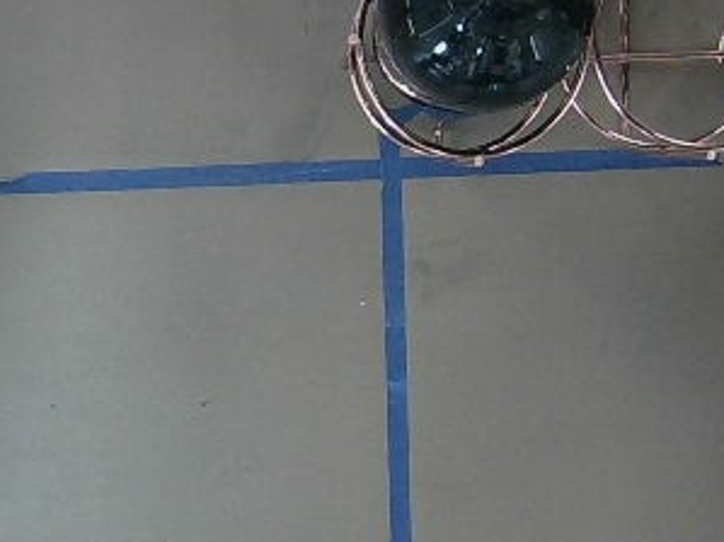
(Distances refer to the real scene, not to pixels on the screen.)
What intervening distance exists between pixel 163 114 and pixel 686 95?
245 mm

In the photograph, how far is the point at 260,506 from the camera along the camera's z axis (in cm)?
54.3

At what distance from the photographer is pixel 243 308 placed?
1.743 feet

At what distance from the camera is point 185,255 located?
1.730ft

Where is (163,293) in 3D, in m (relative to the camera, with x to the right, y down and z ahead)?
(-0.094, 0.011, 0.529)

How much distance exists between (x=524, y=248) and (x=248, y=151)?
13.8 centimetres

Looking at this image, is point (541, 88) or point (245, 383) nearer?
point (541, 88)

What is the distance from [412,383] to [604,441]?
9.5cm

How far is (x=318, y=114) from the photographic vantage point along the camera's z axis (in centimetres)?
52.2

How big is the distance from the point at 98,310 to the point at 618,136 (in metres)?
0.251

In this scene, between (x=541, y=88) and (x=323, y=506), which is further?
(x=323, y=506)

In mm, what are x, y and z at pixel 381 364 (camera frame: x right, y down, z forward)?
(9, 44, 537)

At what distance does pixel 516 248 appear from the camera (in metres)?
0.533

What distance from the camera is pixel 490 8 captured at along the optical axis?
1.089 feet

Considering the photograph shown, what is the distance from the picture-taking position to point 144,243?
52.6cm

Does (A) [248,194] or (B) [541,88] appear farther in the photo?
(A) [248,194]

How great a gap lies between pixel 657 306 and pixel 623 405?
0.050 m

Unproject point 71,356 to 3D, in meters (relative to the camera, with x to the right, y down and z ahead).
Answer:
(-0.139, 0.041, 0.531)

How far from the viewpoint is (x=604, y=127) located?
52.8cm

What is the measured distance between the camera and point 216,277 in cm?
52.9

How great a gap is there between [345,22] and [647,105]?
14.6 centimetres
